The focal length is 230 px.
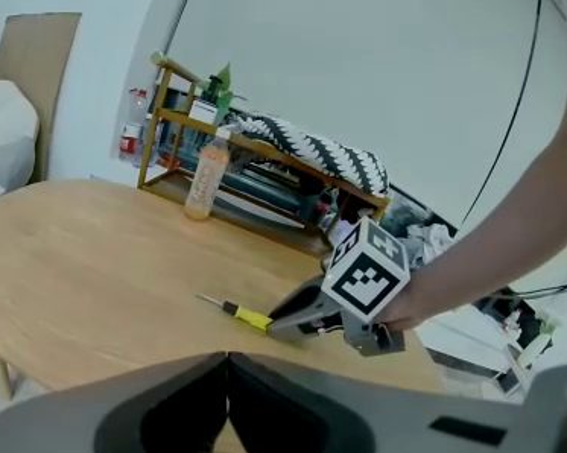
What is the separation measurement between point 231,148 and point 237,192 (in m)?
0.175

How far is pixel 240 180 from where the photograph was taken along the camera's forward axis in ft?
3.871

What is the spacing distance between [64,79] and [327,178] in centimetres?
119.1

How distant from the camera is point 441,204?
119.3 cm

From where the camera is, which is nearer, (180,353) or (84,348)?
(84,348)

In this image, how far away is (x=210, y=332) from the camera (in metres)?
0.273

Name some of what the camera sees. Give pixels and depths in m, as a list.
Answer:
- screwdriver [239,312]: 0.315 m

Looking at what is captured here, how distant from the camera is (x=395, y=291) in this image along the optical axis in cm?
22.8

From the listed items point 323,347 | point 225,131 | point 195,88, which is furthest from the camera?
point 195,88

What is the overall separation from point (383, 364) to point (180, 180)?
81.6cm

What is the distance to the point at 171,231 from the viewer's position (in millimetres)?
438

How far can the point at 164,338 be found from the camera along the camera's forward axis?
0.750 ft

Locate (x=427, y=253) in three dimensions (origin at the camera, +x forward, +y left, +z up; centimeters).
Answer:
(117.1, -77.0, -13.0)

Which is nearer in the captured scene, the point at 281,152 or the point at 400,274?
the point at 400,274

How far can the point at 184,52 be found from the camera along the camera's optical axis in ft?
2.791

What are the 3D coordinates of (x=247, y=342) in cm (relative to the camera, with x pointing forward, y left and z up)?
(28.8, 4.5, -15.9)

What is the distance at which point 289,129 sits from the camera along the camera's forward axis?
0.541 m

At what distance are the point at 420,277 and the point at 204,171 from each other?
0.443 meters
